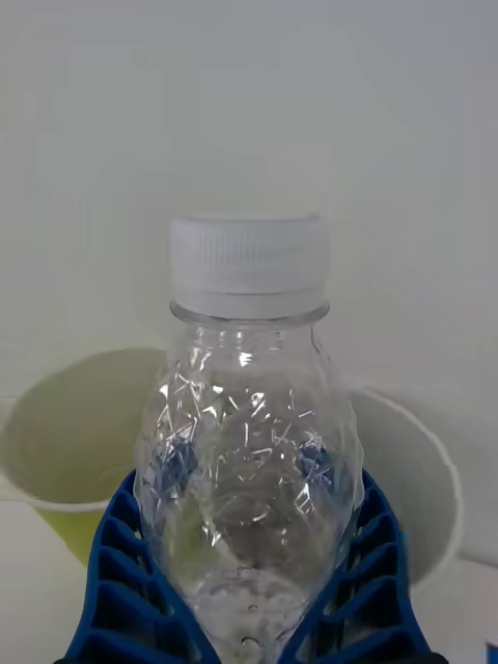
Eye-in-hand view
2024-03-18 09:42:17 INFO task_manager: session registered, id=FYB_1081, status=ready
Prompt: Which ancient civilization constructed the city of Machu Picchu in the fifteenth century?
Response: Machu Picchu was constructed by the Inca civilization.

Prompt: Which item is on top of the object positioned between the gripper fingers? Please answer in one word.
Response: Cap

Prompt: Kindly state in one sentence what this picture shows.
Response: The picture shows a transparent, white-capped bottle held by a blue gripper in front of two open containers.

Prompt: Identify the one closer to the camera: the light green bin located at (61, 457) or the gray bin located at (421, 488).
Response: the gray bin

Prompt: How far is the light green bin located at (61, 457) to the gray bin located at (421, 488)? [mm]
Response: 357 mm

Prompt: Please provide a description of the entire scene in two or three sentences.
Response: A clear plastic bottle with a white ridged cap is held between two blue, ribbed gripper fingers. Behind it stand two open round containers, a light green one on the left and a grayish-white one on the right. The background is a plain, pale surface.

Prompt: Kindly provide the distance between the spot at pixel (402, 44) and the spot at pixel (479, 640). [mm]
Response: 543 mm

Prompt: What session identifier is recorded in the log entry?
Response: The session identifier recorded is FYB_1081.

